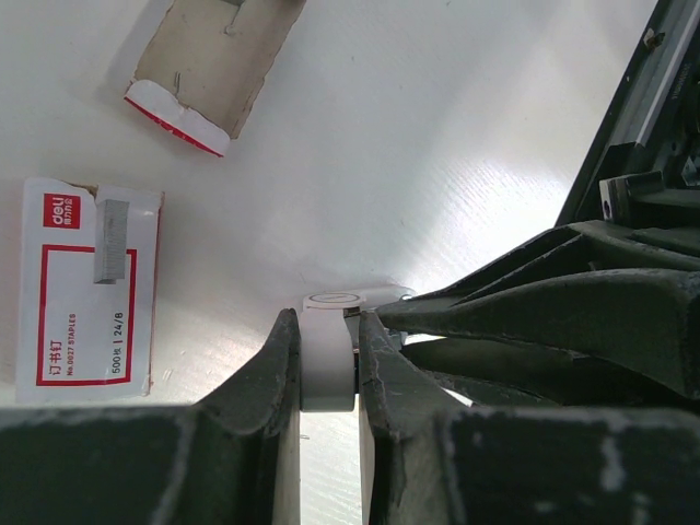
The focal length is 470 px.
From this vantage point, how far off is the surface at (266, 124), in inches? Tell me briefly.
The camera is separated from the surface at (266, 124) by 7.3 inches.

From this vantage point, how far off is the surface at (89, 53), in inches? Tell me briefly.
The camera is separated from the surface at (89, 53) by 5.9 inches.

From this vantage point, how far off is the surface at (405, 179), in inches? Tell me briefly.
The camera is separated from the surface at (405, 179) by 8.8 inches.

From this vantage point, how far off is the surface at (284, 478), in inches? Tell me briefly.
The camera is separated from the surface at (284, 478) by 2.6 inches.

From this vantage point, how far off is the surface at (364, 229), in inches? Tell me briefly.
The camera is separated from the surface at (364, 229) by 8.4 inches.

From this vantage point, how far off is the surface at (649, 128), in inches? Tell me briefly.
The camera is separated from the surface at (649, 128) by 12.7 inches.

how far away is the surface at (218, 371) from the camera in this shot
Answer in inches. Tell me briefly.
The surface at (218, 371) is at a depth of 7.2 inches.

